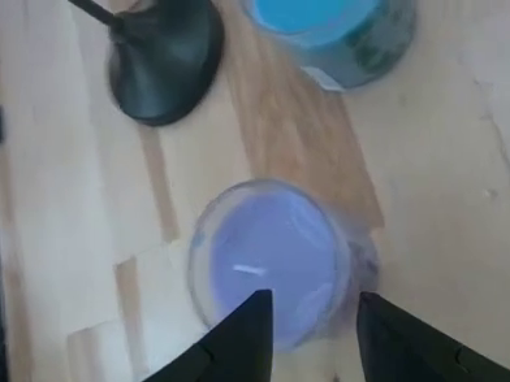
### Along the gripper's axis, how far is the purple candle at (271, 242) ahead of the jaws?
3.2 cm.

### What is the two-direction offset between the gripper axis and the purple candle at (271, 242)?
Left 1.3 cm, then up 0.5 cm.

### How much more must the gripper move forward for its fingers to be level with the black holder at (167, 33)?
10.5 cm.

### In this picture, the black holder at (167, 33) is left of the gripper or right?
Left.

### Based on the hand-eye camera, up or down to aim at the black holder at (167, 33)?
Up.

